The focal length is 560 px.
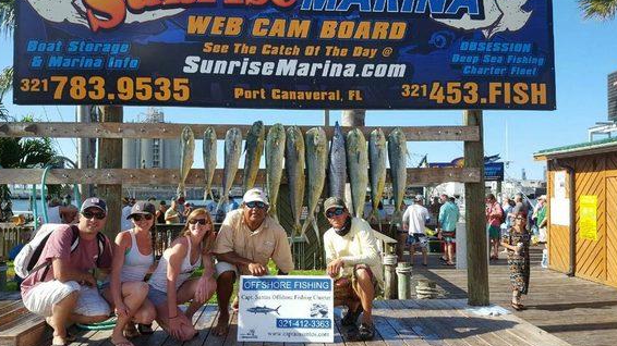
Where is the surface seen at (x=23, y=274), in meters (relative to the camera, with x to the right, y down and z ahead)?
(-2.02, 0.72, 4.01)

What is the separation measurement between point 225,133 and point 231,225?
90cm

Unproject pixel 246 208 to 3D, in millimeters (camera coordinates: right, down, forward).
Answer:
(-491, 282, 4488)

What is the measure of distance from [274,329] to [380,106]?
2210mm

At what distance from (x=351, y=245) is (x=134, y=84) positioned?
7.82 ft

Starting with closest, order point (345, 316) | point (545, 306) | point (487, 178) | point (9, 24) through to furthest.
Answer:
point (345, 316)
point (545, 306)
point (9, 24)
point (487, 178)

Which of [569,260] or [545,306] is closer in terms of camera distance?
[545,306]

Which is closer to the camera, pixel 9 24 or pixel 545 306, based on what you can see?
pixel 545 306

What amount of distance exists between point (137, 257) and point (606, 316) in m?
6.56

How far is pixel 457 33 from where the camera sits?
5.22 meters

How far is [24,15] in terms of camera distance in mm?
4961

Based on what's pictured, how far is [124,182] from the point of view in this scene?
5007 millimetres

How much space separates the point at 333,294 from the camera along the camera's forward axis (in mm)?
4346

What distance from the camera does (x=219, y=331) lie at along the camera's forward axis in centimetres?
445

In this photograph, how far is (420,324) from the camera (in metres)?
4.79

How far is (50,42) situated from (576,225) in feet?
33.1

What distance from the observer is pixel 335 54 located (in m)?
5.11

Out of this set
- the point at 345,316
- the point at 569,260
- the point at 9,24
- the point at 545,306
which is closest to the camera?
the point at 345,316

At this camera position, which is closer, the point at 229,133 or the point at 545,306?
the point at 229,133

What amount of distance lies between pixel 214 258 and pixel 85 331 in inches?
47.5

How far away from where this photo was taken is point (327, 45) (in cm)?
511

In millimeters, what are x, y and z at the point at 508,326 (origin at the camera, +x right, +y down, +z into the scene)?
(1669, 1287, 4698)

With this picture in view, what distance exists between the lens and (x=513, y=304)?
26.5 ft
